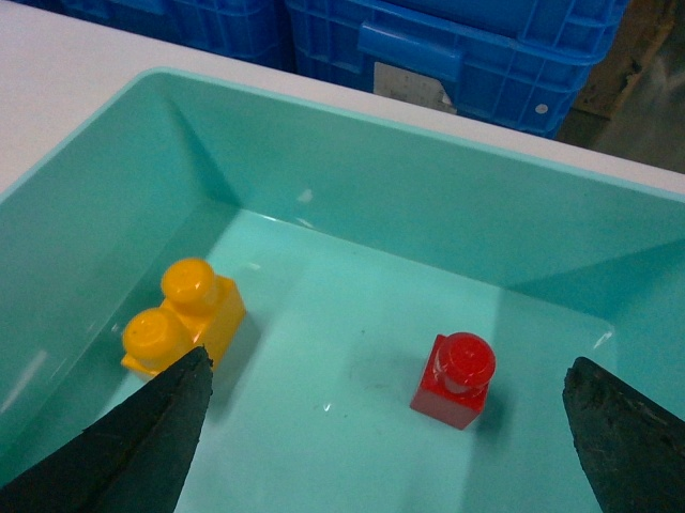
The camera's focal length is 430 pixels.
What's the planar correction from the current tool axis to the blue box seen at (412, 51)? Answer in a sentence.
Aligning the claw with the blue box seen at (412, 51) in the tool frame takes 4.6 centimetres to the right and 4.7 centimetres up.

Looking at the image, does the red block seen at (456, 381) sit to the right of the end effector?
yes

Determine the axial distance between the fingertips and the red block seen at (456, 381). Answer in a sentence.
The fingertips would come level with the red block seen at (456, 381) after a forward move of 6.5 centimetres.

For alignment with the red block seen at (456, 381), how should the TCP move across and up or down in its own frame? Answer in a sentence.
In the end effector's frame, pointing the fingers straight at the red block seen at (456, 381) calls for a shift of 3.9 centimetres to the right and 6.9 centimetres down.

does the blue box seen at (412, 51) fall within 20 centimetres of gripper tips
no

